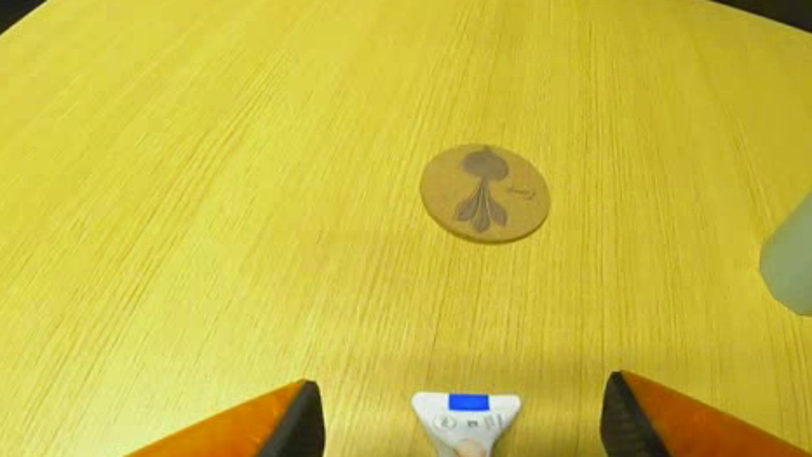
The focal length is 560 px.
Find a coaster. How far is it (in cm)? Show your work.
Location: (485, 192)
Edges: (420, 193), (548, 193)
Span in the image = 548 - 420 = 128 px
Actual span ≈ 8.8 cm
Depth = focal length · actual span / span in the image = 560 · 8.8 / 128 = 38.5 cm
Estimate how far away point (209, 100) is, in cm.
40.3
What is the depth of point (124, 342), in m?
0.24
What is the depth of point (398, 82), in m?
0.46
